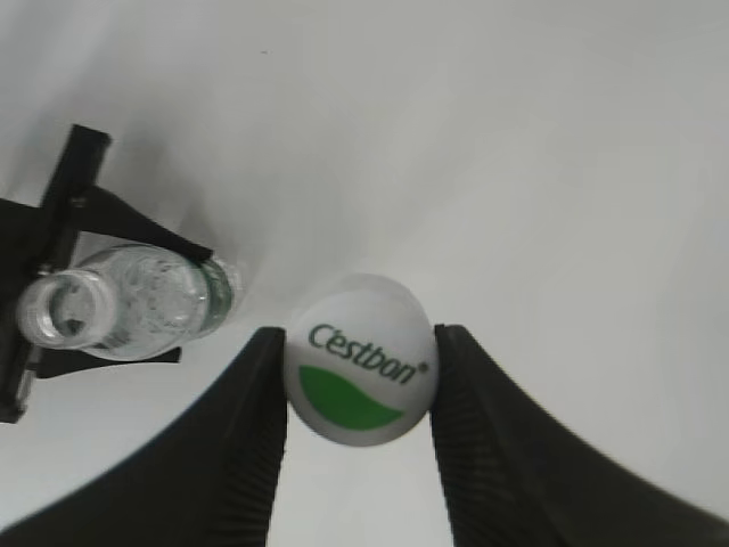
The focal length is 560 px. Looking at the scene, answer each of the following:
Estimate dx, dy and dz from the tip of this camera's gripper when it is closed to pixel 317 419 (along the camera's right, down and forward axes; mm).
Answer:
(-8, 5, -19)

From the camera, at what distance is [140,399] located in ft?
1.26

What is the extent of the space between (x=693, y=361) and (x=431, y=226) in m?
0.20

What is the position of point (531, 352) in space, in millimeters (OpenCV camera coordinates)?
(113, 69, 385)

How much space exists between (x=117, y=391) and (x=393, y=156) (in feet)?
0.81

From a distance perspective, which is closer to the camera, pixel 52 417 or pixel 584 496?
pixel 584 496

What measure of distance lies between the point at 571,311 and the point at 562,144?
117 millimetres

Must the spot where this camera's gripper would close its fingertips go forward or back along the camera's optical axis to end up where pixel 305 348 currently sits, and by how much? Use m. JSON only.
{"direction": "back", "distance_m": 0.020}

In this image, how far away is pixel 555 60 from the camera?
395 millimetres

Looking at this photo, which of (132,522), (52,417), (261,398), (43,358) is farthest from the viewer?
(52,417)

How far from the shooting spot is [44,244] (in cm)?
26.8

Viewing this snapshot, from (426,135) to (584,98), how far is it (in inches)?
4.47

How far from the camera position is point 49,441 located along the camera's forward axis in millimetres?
382

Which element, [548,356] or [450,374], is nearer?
[450,374]

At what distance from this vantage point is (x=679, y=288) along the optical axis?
38.8 cm

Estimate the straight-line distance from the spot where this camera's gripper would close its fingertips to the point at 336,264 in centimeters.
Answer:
26.8

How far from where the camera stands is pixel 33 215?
26.9 centimetres

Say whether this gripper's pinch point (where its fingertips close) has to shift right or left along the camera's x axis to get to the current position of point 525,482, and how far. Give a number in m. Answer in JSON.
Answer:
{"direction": "right", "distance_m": 0.020}

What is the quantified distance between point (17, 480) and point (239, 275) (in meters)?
0.21

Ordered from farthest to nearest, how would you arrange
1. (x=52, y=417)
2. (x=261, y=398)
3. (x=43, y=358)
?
(x=52, y=417), (x=43, y=358), (x=261, y=398)

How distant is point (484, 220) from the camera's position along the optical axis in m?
0.39

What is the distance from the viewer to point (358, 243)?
15.29 inches

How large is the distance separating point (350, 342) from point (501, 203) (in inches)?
12.21

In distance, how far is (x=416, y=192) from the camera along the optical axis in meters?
0.39

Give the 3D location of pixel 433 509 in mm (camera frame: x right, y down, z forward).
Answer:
(45, 173, 379)

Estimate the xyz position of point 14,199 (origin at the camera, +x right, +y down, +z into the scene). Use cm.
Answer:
(-24.4, -3.7, 39.0)
